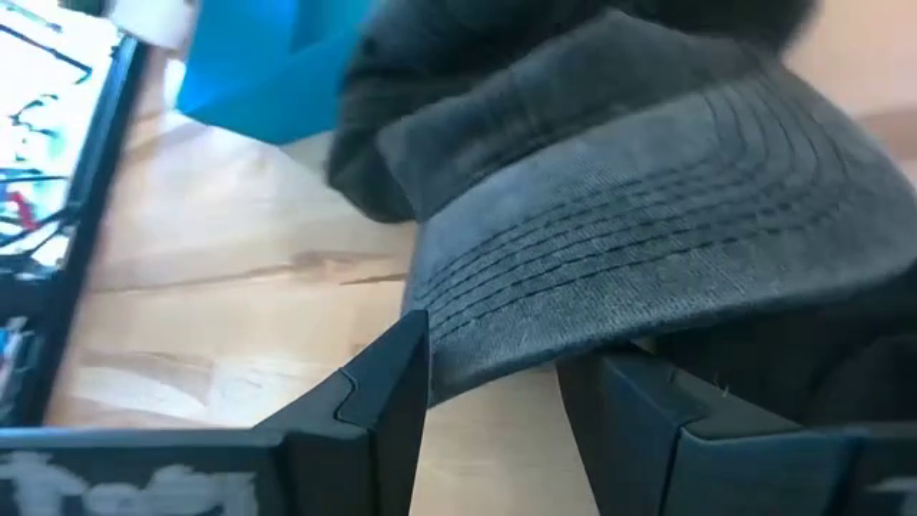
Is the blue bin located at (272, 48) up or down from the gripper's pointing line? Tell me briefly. You'd move up.
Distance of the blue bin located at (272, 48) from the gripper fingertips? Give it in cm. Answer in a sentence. From the fingertips, the distance to the blue bin located at (272, 48) comes to 36.2cm.
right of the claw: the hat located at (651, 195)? Yes
